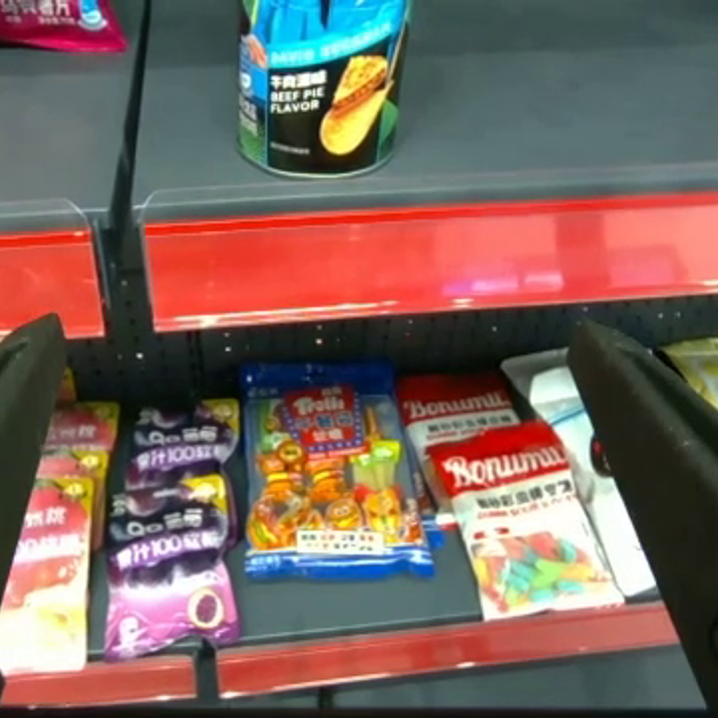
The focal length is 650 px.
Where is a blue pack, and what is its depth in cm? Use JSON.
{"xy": [334, 519], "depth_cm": 57.7}
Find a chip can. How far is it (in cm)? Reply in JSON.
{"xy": [320, 46], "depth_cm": 22.0}
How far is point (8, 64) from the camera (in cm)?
35.2
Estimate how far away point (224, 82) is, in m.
0.324
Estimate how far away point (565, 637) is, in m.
0.567
